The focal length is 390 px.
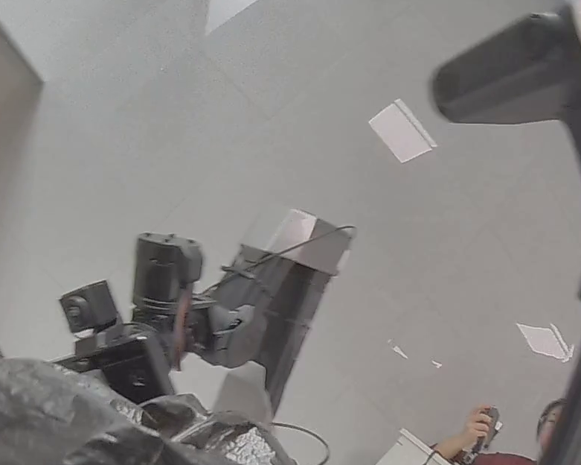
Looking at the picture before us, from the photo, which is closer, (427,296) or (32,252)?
(32,252)

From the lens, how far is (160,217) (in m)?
1.102

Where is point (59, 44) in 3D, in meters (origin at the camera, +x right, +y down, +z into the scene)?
(-0.703, -0.611, 1.057)

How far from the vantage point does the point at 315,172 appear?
1235 millimetres

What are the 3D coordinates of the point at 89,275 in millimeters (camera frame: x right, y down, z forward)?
(-583, 109, 1035)

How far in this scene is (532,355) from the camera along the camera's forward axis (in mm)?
1442

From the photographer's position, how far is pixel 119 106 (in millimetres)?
1094

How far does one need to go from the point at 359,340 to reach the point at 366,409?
0.839 feet

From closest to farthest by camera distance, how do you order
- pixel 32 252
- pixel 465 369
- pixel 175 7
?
pixel 32 252 → pixel 175 7 → pixel 465 369

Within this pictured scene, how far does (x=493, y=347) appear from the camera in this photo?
1.386m

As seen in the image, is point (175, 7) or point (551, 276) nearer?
point (175, 7)

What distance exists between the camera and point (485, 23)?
4.895ft

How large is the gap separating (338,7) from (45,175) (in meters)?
1.112

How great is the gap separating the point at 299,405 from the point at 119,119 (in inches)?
41.50

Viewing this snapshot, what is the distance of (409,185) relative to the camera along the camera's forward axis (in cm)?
132.3

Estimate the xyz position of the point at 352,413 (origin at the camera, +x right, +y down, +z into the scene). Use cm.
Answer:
(22.0, 61.6, 121.8)

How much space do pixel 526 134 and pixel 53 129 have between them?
1747mm

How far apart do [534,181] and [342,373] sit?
3.738 feet

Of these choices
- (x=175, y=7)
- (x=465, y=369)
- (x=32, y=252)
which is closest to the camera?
(x=32, y=252)

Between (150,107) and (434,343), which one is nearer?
(150,107)

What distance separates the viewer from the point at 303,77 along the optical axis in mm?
1252

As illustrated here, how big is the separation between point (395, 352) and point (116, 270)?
95.3 cm

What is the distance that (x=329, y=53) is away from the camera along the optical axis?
1.283m
